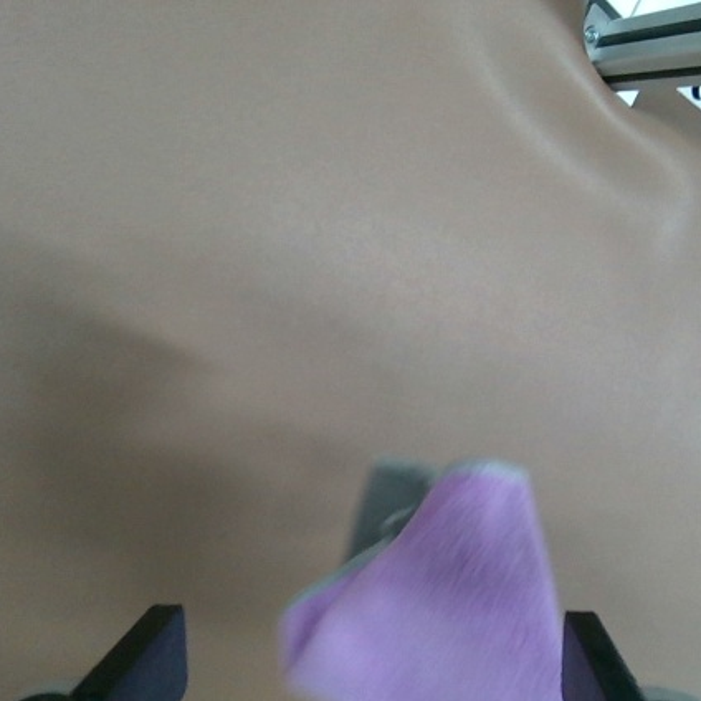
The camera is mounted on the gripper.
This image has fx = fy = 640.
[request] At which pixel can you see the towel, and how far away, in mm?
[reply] <443, 645>, 216 millimetres
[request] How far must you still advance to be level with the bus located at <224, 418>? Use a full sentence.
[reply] I can't find the bus in this picture.
